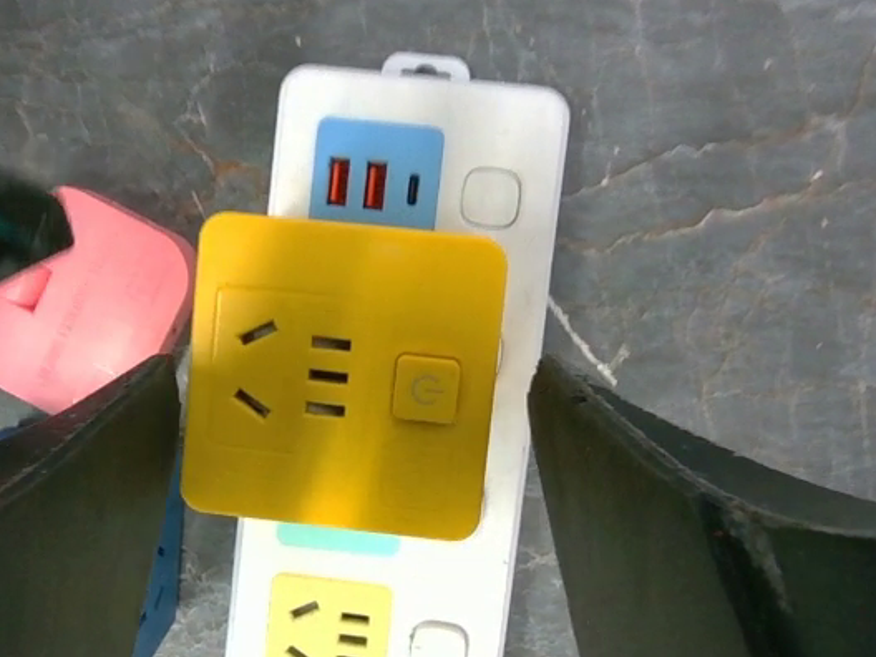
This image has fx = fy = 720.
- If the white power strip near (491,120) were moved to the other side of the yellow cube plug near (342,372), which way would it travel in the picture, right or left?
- Left
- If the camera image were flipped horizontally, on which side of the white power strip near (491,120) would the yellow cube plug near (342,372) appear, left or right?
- Right
